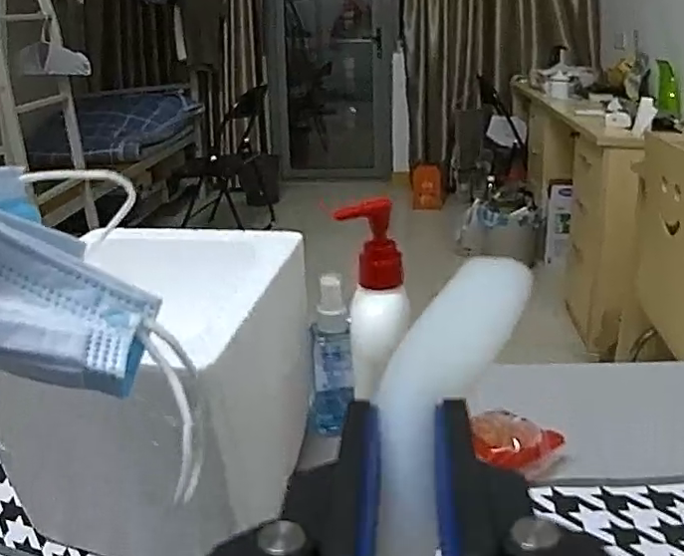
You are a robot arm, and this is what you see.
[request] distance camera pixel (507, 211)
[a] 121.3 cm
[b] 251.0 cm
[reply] [b]
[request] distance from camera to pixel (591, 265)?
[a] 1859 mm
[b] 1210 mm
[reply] [a]
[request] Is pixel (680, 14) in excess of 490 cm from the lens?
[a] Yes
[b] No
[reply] [b]
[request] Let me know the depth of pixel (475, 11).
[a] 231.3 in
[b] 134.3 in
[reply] [b]
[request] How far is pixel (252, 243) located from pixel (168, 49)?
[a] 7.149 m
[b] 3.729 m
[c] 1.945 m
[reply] [b]
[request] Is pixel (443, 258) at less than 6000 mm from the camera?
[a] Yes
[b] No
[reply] [a]
